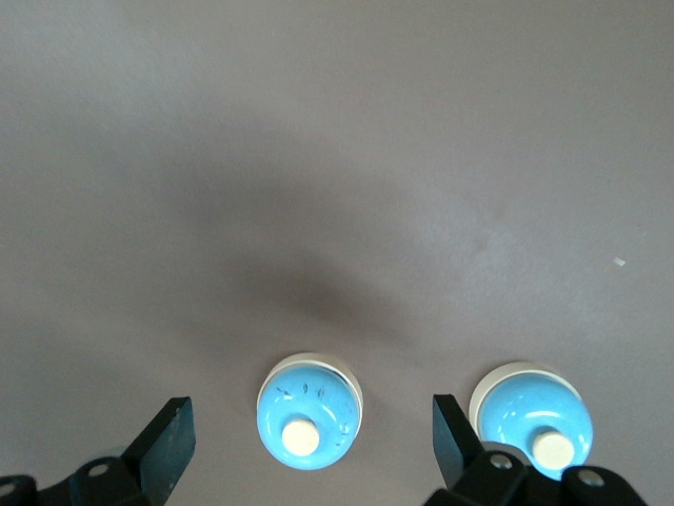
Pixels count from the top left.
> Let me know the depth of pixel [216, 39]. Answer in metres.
0.238 m
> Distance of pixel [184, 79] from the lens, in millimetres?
242 mm
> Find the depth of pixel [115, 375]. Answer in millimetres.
263 mm
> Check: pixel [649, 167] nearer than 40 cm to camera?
Yes
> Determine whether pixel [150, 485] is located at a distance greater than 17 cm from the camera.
No
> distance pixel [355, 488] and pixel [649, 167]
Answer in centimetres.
25.8 cm
